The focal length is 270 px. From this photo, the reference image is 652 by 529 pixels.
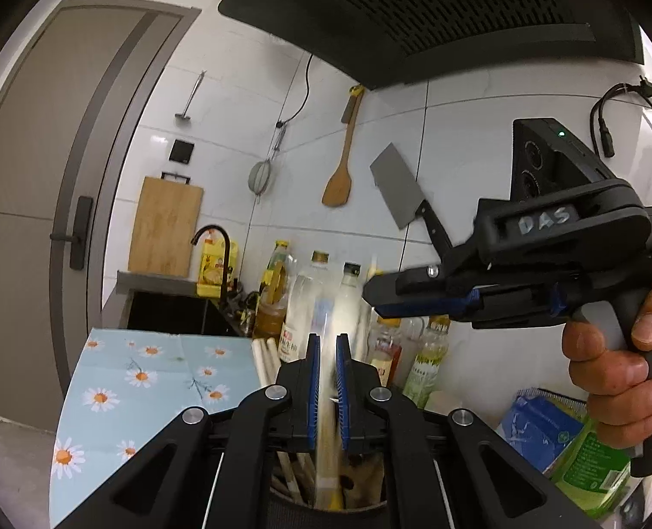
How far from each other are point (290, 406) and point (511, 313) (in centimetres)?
13.3

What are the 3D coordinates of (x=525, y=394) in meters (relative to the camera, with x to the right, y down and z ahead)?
(0.275, 0.175, 0.256)

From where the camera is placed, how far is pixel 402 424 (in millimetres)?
63

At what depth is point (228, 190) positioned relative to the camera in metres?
1.029

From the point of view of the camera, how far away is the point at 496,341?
1.047 ft

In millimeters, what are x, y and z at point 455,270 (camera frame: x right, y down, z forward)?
(56, 2, 105)

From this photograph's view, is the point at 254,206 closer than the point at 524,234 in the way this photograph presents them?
No

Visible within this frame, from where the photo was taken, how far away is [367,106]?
62.1cm

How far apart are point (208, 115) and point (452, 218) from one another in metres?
1.017

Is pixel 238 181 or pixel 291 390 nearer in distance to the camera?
pixel 291 390

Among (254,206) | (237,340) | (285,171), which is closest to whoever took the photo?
(237,340)

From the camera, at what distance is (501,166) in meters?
0.341

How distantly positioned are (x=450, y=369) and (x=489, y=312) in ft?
0.938

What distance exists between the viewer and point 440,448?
0.195 ft

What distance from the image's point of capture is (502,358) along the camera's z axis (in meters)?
0.306

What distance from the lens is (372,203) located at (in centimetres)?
56.2

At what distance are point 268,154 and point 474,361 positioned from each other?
1083mm
